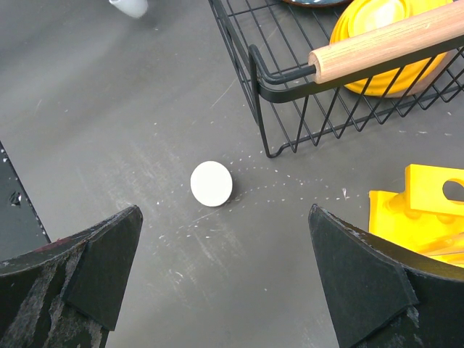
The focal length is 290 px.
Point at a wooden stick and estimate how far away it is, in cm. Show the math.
Position in the image: (440, 25)
Opposite edges: (384, 27), (395, 57)
Apparent span = sqrt((395 - 384)^2 + (57 - 27)^2) = 32 px
Real span: about 1.7 cm
Depth = focal length * real span / apparent span = 290 * 1.7 / 32 = 15.4 cm
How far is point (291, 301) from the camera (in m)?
0.294
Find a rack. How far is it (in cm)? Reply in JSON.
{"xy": [270, 35], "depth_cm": 40.3}
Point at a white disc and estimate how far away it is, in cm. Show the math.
Position in the image: (212, 179)
Opposite edges: (211, 161), (211, 206)
Apparent span = 206 - 161 = 45 px
Real span: about 5.2 cm
Depth = focal length * real span / apparent span = 290 * 5.2 / 45 = 33.5 cm
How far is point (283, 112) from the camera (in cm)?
36.6
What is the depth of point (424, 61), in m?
0.280
